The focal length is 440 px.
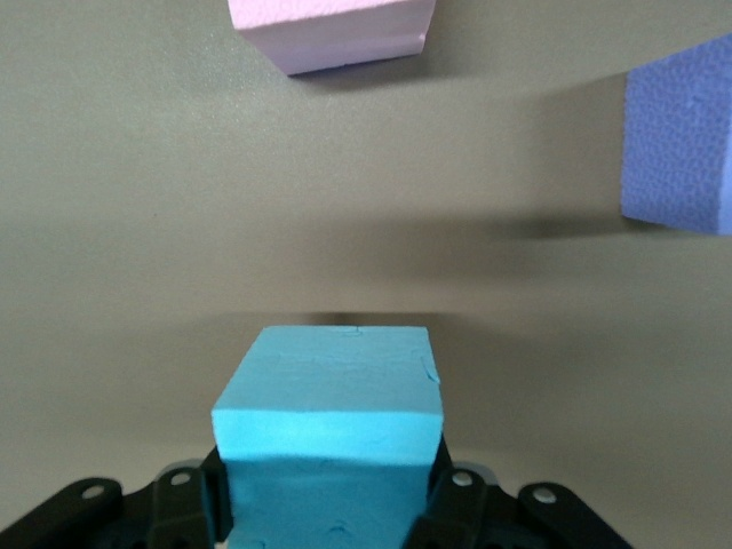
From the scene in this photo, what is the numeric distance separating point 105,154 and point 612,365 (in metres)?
0.27

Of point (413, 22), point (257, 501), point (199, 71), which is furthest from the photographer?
point (199, 71)

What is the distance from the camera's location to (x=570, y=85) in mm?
187

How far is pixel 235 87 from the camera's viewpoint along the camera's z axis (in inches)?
7.82

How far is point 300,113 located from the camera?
19.9 cm

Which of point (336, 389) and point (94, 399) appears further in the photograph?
point (94, 399)

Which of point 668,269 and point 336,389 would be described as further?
point 668,269

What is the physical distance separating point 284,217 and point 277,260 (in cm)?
2.1

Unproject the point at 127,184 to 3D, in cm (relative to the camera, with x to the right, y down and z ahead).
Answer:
(-11.6, -4.4, 21.2)

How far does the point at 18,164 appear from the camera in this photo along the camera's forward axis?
21.3 cm

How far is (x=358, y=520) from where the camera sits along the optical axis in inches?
4.93

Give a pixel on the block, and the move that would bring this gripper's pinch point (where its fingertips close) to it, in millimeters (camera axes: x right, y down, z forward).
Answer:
(326, 424), offset (0, -20, -47)

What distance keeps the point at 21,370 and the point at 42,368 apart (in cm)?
1.3

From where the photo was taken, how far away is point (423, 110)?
19.5 cm

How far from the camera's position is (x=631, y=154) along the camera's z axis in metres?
0.18

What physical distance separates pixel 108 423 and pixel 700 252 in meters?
0.32

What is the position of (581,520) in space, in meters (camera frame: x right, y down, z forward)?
(0.047, 0.054, 0.096)

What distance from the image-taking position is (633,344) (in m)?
0.21
